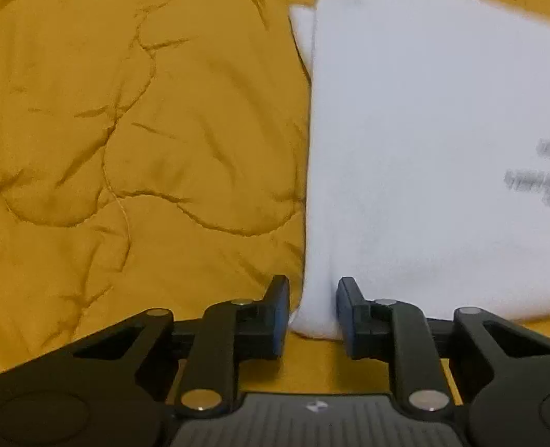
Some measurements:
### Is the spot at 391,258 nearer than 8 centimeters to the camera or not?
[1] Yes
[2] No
2

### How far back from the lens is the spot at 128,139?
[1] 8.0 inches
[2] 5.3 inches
1

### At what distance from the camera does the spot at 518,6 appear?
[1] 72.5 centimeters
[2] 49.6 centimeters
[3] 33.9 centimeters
3

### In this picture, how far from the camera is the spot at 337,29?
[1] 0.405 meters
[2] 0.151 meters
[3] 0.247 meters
3

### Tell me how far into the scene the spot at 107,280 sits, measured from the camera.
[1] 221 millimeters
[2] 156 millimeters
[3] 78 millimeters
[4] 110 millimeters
2

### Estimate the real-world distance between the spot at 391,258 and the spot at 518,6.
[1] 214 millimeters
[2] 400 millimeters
2

